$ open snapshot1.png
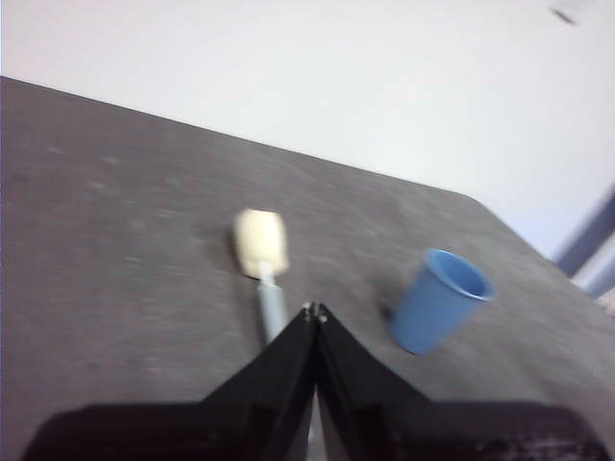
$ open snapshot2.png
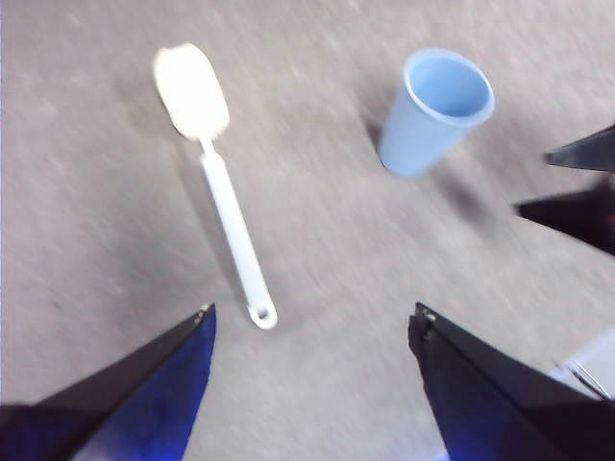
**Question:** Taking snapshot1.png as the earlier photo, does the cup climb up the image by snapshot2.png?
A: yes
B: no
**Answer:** A

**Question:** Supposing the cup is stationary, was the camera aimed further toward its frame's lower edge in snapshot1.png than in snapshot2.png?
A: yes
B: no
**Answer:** B

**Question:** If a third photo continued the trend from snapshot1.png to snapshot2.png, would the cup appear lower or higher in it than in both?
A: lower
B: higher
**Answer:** B

